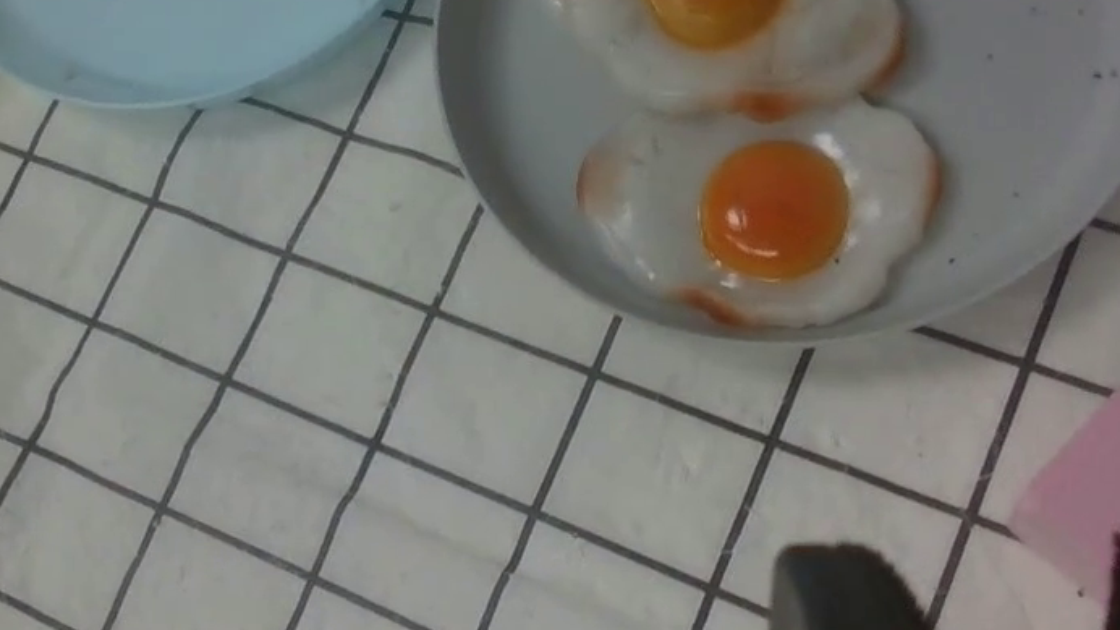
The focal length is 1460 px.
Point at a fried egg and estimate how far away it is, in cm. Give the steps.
Pixel: (756, 219)
Endpoints: (593, 228), (934, 207)
Apparent size = sqrt((934 - 593)^2 + (228 - 207)^2) = 342 px
Actual size ≈ 8.5 cm
Depth = focal length * actual size / apparent size = 1460 * 8.5 / 342 = 36.3 cm
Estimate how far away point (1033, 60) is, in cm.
37.6
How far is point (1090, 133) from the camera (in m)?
0.365
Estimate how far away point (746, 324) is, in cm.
36.9
